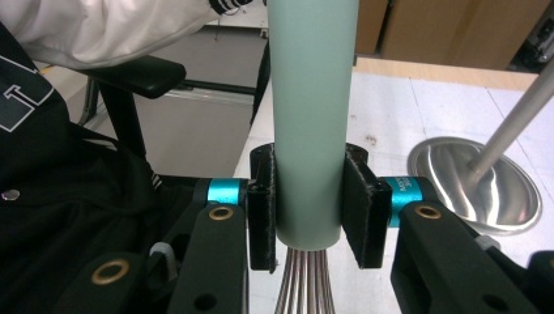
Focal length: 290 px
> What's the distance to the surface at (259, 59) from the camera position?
207.7cm.
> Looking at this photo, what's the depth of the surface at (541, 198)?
33.1cm.
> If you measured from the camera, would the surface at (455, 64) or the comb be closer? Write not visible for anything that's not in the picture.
not visible
